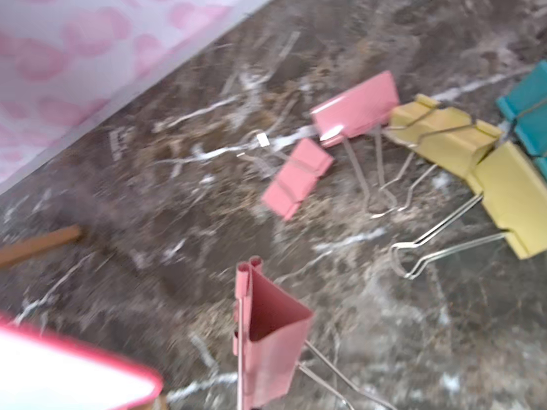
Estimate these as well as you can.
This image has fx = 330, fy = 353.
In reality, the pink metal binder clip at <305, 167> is 26 millimetres wide.
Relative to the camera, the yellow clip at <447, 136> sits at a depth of 176 millimetres.
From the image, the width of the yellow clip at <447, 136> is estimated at 32 millimetres.
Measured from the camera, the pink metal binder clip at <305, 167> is 231 millimetres away.
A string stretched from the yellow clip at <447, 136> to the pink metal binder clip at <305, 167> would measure 84 millimetres.
